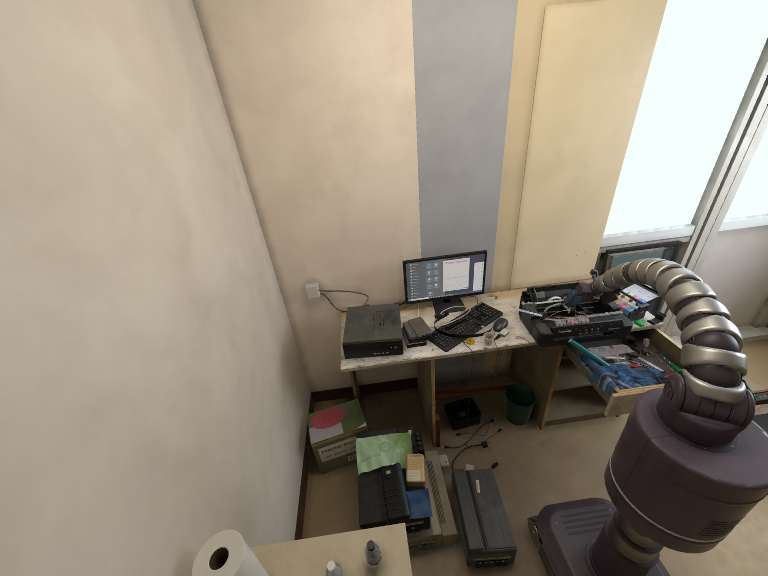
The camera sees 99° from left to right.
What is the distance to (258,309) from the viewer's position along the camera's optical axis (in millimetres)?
1491

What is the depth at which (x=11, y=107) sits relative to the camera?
513 millimetres

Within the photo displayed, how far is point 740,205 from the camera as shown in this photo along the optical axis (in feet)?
6.598

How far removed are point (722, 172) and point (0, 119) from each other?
2.826 m

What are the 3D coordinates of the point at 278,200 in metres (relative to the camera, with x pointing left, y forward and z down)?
(0.519, 1.625, -0.431)

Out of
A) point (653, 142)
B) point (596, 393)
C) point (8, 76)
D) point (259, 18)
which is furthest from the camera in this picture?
point (596, 393)

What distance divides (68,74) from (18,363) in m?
0.541

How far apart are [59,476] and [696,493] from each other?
1.298 meters

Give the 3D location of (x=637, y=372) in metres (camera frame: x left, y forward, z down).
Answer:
(-1.190, 1.550, 0.397)

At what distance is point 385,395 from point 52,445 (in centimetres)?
200.3

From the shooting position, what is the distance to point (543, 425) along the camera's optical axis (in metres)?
2.009

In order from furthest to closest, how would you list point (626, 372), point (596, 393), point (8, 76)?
point (596, 393)
point (626, 372)
point (8, 76)

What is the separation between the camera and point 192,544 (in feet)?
2.659

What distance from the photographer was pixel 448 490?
178.3cm

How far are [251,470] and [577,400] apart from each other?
6.375ft

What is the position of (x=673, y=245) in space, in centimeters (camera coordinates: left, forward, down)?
(-178.7, 203.8, -26.2)

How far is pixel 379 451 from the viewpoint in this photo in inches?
66.24

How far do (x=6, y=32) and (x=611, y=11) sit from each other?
190.3 cm

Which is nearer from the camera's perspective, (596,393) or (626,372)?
(626,372)

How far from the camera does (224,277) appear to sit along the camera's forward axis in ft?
3.890

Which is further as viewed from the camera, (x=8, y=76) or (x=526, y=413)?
(x=526, y=413)

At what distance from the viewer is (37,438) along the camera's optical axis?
19.18 inches

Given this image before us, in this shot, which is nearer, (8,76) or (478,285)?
(8,76)
